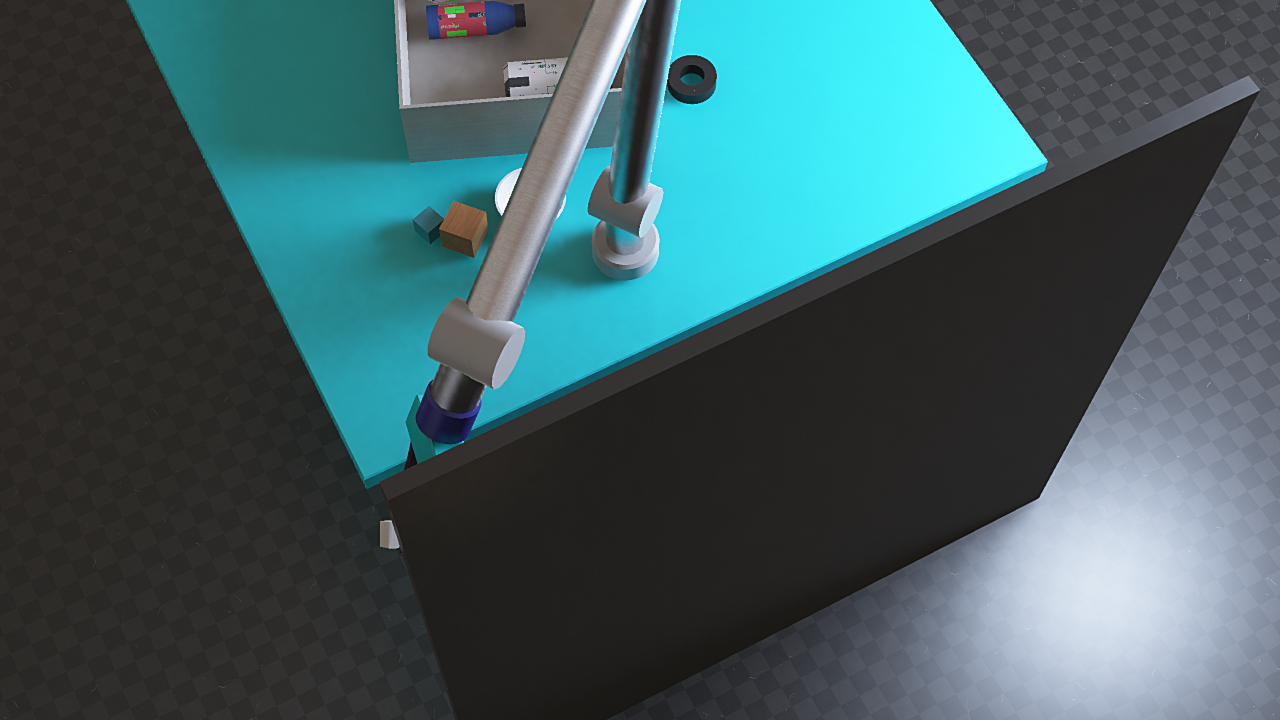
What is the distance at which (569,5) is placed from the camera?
237.8cm

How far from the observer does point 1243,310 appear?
9.684 feet

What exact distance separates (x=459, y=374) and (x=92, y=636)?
1.290 meters

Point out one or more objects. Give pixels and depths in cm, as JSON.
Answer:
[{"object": "bottle", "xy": [473, 19], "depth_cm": 231.9}]

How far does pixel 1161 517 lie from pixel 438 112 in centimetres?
132.5

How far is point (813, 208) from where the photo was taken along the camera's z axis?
7.371ft

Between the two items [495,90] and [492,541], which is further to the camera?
[495,90]

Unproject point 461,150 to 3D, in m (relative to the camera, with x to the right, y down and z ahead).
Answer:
(-0.222, -0.261, 2.259)

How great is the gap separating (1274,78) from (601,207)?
159.7 cm

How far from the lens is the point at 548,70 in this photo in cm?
225.7

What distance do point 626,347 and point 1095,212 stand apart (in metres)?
0.578

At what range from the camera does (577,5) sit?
237.8 cm

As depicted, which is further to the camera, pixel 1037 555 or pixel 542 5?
pixel 1037 555

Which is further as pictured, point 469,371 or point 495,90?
point 495,90

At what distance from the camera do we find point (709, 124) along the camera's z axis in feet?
7.548

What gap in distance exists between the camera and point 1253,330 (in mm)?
2936

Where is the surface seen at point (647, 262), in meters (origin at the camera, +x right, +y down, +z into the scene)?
(0.009, -0.117, 2.176)

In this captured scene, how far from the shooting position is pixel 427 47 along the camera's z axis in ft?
7.700
